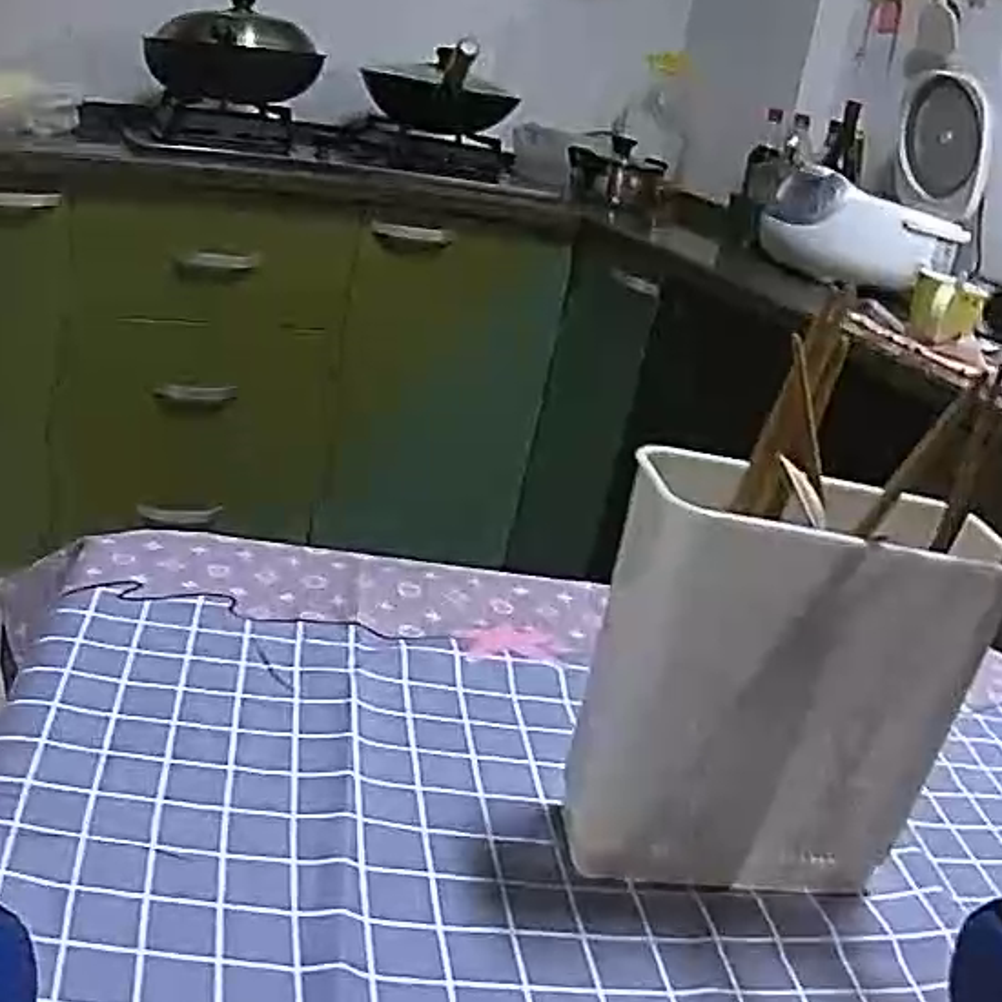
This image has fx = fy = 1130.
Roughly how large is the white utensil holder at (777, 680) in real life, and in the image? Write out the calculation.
Actual size ≈ 16.5 cm
Opposite edges: (744, 887), (838, 480)
Apparent size = √((838 - 744)² + (887 - 480)²) = 418 px
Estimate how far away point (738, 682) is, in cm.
38.7
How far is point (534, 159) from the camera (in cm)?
224.1
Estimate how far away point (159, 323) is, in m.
1.698
